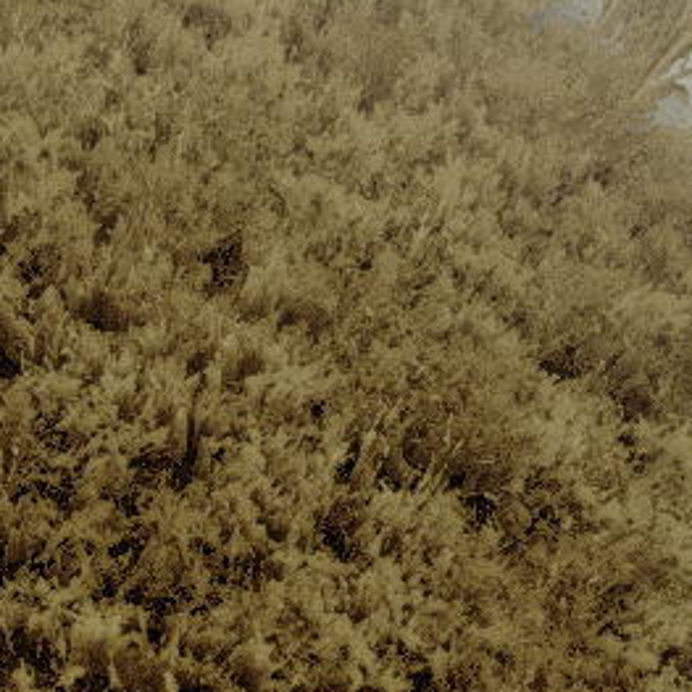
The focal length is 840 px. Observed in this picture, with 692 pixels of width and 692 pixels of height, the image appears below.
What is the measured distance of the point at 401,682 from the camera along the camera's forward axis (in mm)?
3026

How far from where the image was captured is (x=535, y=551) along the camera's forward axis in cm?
364

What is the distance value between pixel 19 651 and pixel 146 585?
0.56 meters

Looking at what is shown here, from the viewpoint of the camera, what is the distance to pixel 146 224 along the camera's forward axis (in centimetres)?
410

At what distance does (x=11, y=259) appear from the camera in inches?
165

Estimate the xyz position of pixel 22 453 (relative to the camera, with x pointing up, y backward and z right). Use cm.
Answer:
(-45, -337, -137)

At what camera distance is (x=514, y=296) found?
5.48 metres

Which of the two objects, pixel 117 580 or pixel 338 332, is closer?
pixel 117 580

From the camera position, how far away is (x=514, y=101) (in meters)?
7.15

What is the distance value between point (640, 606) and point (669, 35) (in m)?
5.71

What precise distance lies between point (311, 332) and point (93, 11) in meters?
2.79

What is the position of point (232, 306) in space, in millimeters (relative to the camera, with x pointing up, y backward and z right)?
(185, -4504, -617)

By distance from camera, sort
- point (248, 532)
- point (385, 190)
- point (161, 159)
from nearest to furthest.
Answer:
point (248, 532) < point (161, 159) < point (385, 190)

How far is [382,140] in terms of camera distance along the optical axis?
581cm

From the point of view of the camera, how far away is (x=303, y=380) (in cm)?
402

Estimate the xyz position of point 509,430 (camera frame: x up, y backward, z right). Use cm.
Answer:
(-47, -454, 82)

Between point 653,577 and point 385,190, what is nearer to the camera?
point 653,577

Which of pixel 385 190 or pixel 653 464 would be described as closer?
pixel 653 464

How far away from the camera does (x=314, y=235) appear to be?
198 inches

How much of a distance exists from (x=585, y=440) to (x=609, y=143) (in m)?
3.54

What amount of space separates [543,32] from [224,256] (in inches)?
194

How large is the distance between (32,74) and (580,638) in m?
4.07

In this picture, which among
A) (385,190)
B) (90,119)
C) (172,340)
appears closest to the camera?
(172,340)
